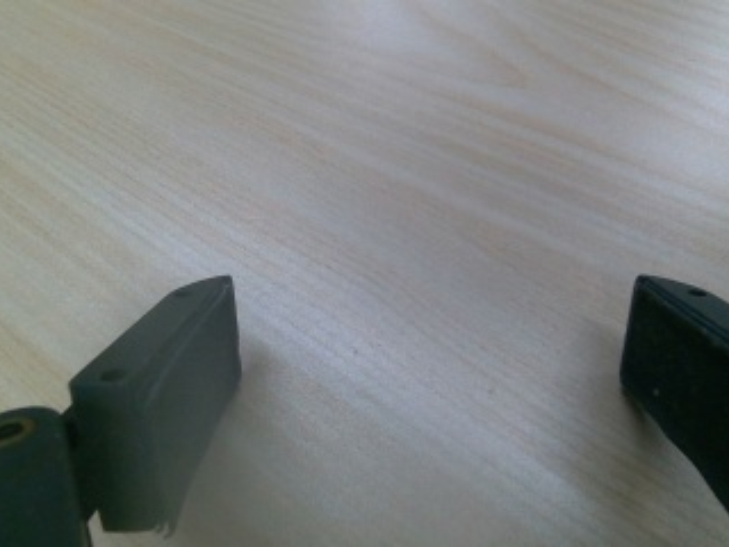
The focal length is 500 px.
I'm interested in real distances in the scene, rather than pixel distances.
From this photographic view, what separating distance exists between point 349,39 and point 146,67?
5.9 cm

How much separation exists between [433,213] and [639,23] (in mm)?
95

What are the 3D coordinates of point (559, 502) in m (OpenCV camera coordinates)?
(0.034, 0.040, 0.084)

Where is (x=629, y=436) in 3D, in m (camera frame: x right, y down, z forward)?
(0.049, 0.030, 0.089)

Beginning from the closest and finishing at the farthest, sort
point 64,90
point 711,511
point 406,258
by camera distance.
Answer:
point 711,511 → point 406,258 → point 64,90

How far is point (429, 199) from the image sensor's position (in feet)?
0.384

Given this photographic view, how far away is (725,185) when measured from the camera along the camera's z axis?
4.52 inches

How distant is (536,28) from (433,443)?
126 mm

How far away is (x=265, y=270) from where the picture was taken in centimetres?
10.9

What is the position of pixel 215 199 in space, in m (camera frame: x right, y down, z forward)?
(-0.035, -0.018, 0.120)

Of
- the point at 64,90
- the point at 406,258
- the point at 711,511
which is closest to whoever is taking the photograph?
the point at 711,511

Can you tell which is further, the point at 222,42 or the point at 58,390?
the point at 222,42

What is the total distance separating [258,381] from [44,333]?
46 mm

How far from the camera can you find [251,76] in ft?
0.462

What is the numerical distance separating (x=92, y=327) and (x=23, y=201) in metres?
0.042

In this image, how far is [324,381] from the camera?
0.315ft

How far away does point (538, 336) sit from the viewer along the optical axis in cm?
9.9

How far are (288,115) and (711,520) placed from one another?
126 millimetres

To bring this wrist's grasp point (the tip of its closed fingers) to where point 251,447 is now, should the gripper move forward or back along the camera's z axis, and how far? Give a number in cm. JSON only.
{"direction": "back", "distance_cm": 2.1}

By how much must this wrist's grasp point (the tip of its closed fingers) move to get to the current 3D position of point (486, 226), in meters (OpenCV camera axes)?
(0.014, -0.017, 0.001)

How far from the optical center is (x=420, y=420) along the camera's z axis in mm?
91

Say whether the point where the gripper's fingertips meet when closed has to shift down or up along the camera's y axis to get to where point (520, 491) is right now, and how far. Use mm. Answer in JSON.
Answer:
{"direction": "down", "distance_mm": 31}

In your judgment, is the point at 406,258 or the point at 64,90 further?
the point at 64,90

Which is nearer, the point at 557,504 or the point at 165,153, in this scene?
the point at 557,504

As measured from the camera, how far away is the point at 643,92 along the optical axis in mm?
131

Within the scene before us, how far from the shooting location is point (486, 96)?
134 mm

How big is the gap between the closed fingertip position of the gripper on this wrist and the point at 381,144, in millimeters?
43
